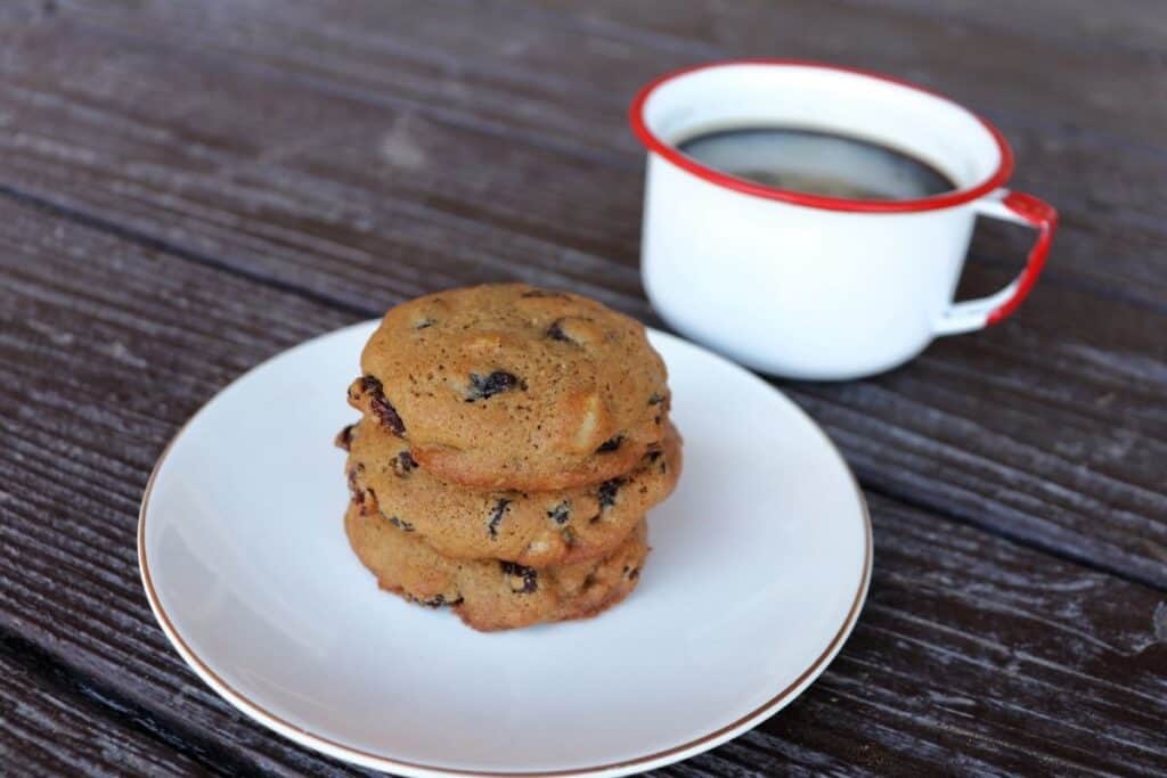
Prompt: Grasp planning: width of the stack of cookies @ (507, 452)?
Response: 7.2 cm

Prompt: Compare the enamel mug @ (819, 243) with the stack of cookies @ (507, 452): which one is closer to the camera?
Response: the stack of cookies

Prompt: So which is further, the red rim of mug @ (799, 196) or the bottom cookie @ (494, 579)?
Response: the red rim of mug

